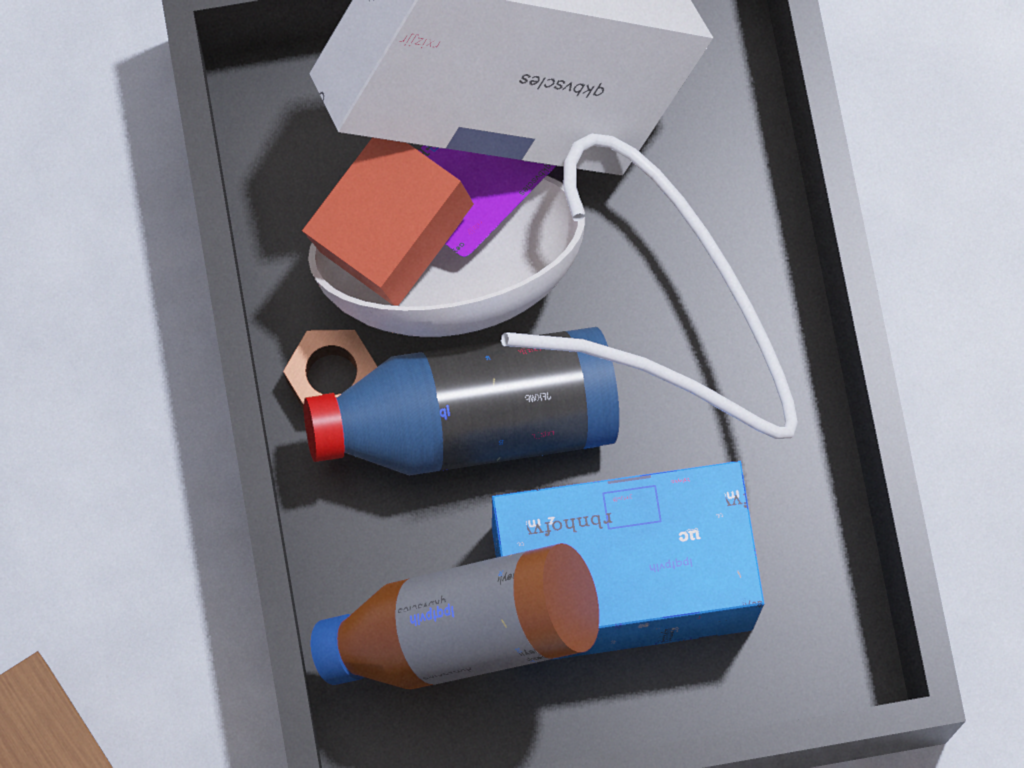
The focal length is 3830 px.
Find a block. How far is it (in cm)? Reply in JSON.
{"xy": [389, 217], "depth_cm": 173.5}
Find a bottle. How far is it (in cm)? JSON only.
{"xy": [470, 407], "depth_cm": 174.3}
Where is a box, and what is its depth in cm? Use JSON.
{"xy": [649, 550], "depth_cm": 171.8}
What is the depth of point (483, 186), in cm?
180.2
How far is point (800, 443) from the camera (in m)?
1.805
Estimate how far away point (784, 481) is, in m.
1.801
